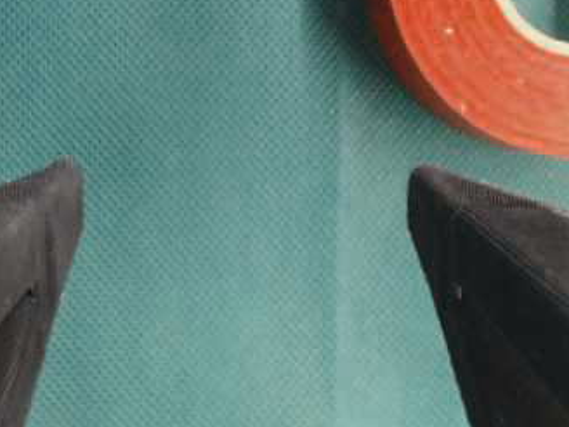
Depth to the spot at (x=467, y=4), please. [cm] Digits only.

20.2

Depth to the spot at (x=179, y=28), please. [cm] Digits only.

21.2

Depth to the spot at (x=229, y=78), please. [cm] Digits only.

21.5

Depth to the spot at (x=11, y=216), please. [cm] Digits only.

12.9

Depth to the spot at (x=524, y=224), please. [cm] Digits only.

13.3

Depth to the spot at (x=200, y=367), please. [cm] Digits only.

21.8

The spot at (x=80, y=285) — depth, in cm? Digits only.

21.3

